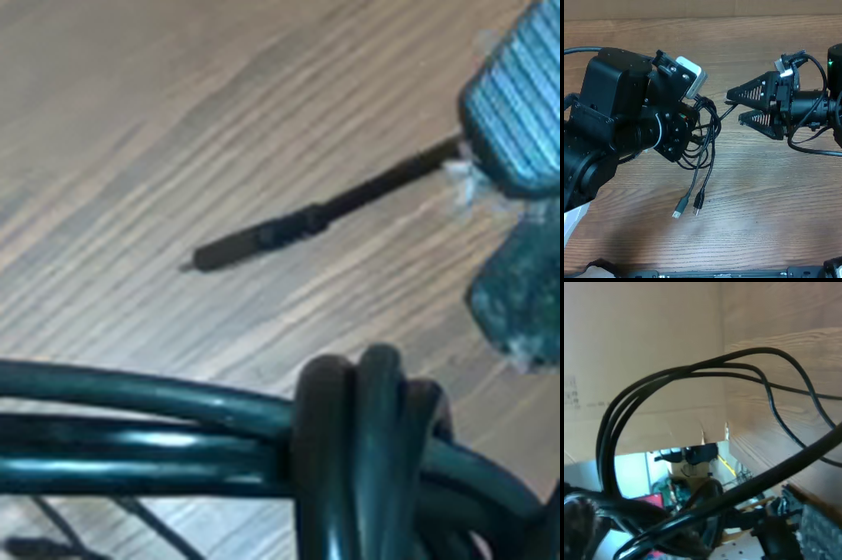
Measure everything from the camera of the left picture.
[request] Checking: how far is the spot at pixel [444, 532] from my camera right now?
[reply] 117 mm
[request] how far apart the spot at pixel [382, 177] and the spot at pixel [89, 37]
[reply] 169 mm
[request] Looking at this photo, is the spot at pixel [154, 105] farther from the camera than the spot at pixel [499, 167]? (Y/N)
[reply] Y
